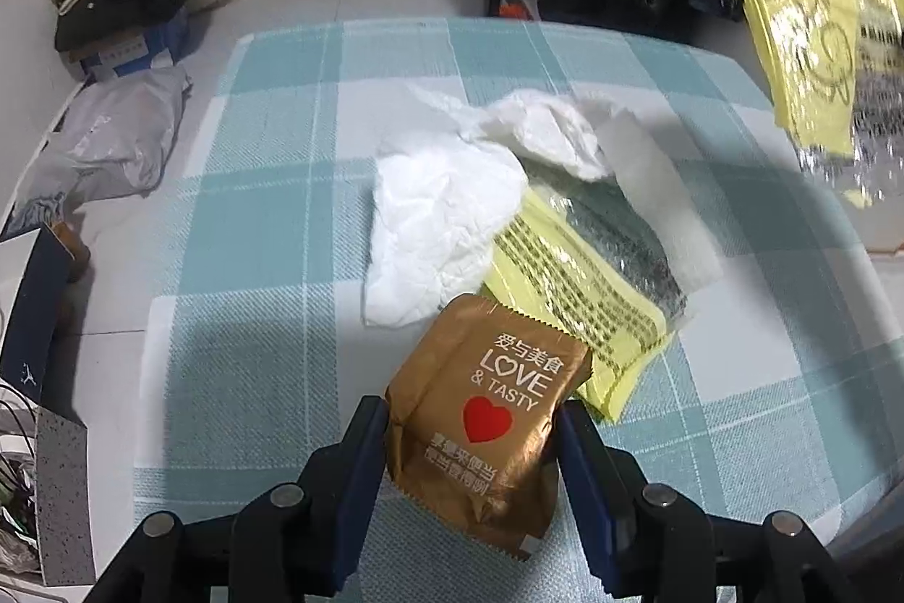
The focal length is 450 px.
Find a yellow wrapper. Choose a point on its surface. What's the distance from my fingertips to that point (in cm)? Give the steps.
Where the fingertips would meet: at (468, 420), depth ≈ 13.1 cm
Yellow wrapper: at (544, 273), depth ≈ 17.1 cm
Forward = object depth - fingertip depth = 17.1 - 13.1 = 4.0 cm
Right of the fingertips ≈ 2.9 cm
Down from the fingertips ≈ -4.6 cm
Straight-line distance = √(forward² + right² + down²) = √(4.0² + 2.9² + (-4.6)²) = 6.8 cm
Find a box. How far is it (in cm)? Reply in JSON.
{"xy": [146, 48], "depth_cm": 80.5}
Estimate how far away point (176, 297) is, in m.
0.165
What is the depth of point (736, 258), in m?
0.213
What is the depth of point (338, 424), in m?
0.153
